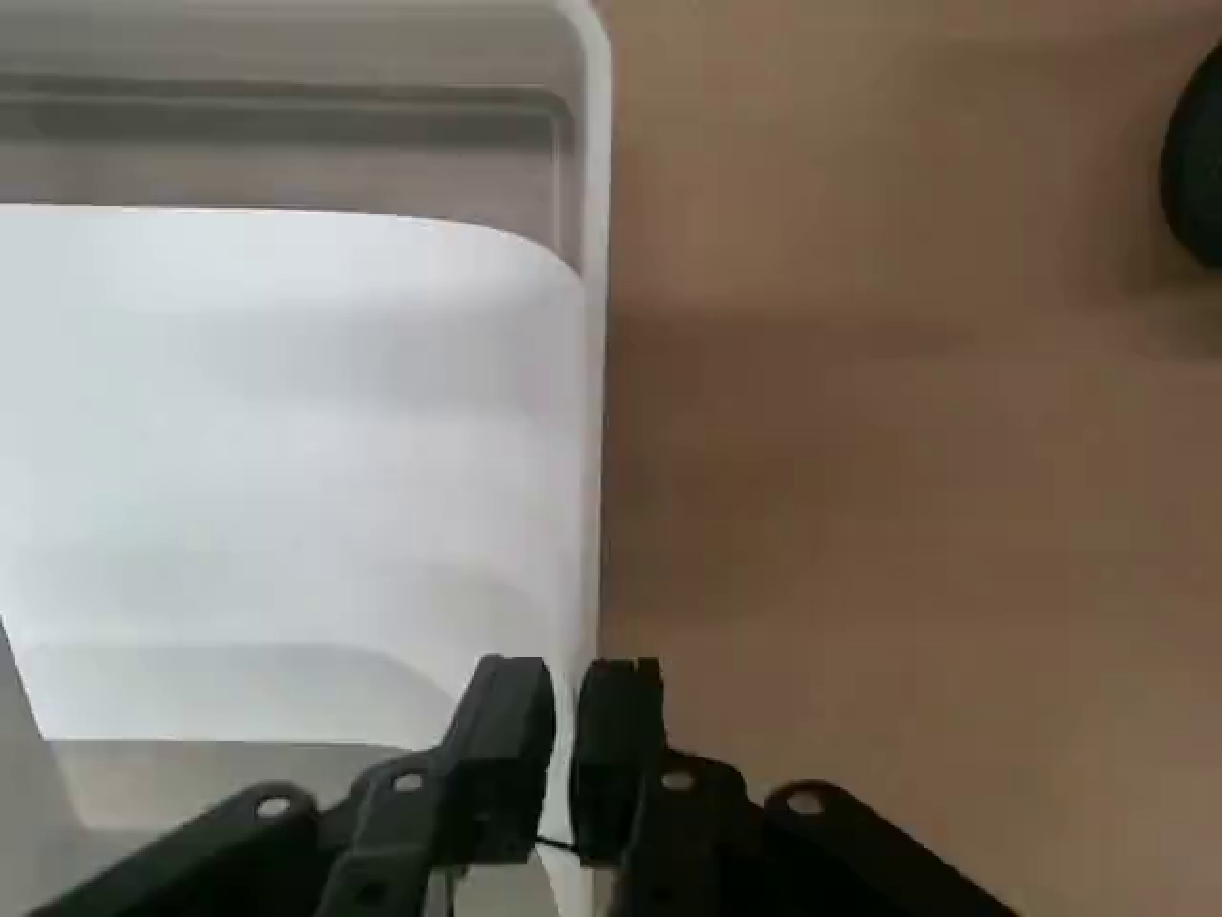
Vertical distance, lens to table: 23.9 cm
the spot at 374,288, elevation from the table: 0.0 cm
